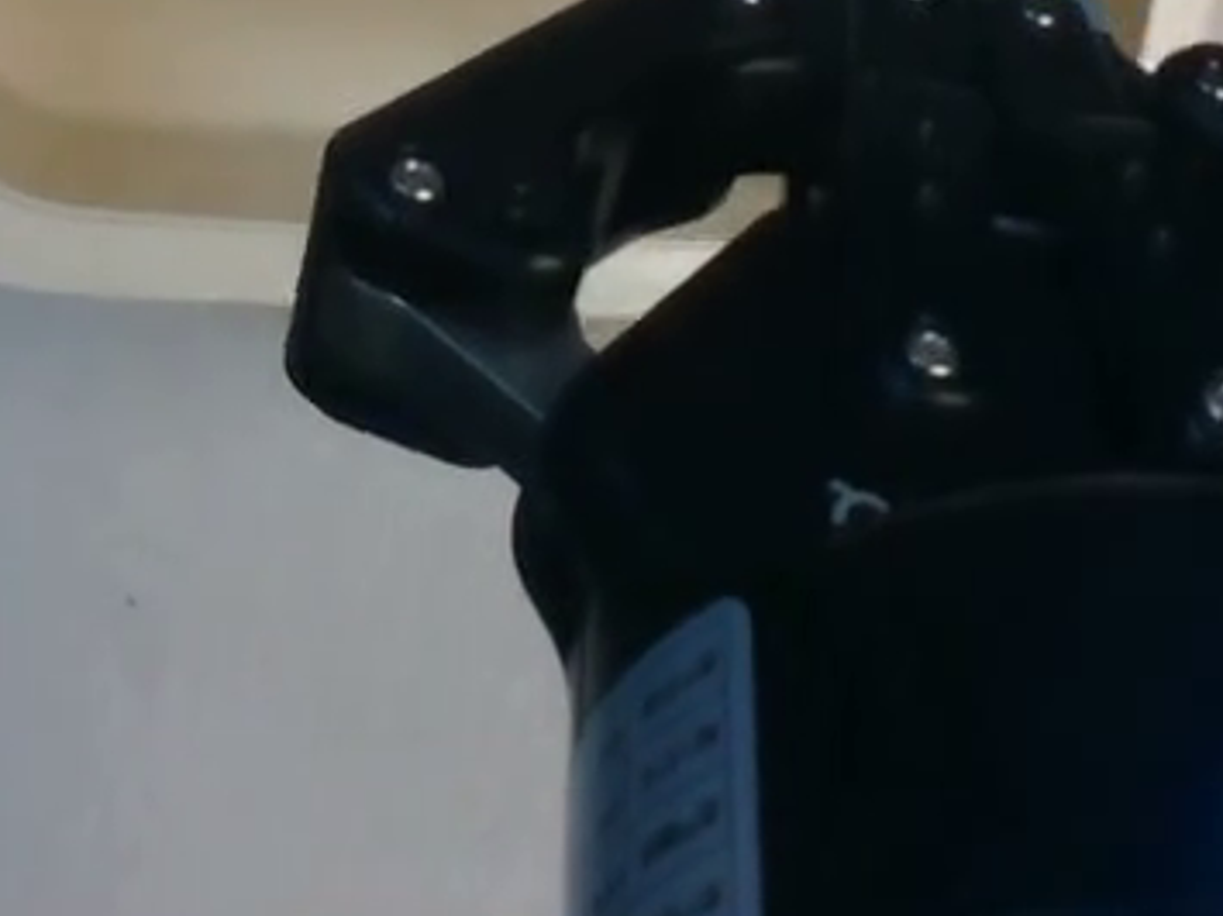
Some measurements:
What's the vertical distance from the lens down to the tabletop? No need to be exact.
The camera is at 25 inches.
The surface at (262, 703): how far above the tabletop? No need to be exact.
It's 0 inches up.
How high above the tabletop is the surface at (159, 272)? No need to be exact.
It's 6 inches up.
